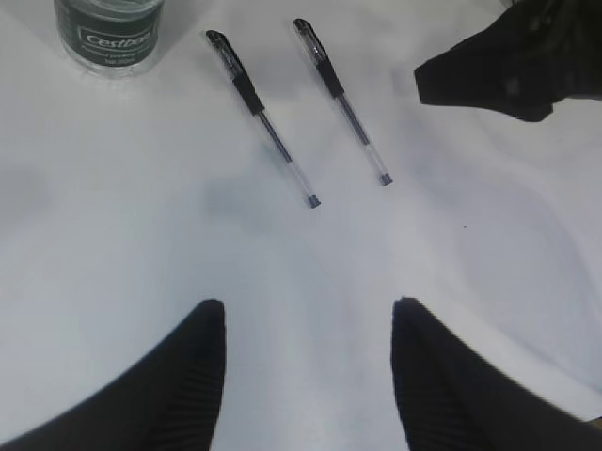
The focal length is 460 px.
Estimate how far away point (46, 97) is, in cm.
29.7
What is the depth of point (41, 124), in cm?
29.4
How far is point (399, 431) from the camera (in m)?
0.347
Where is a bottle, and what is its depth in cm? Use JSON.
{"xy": [109, 35], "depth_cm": 25.5}
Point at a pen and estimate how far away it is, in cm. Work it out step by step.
Position in the image: (235, 68)
Edges: (212, 30), (314, 208)
Apparent size = √((314 - 212)² + (208 - 30)²) = 205 px
Real size ≈ 15.1 cm
Distance from the camera = focal length × real size / apparent size = 460 × 15.1 / 205 = 33.9 cm
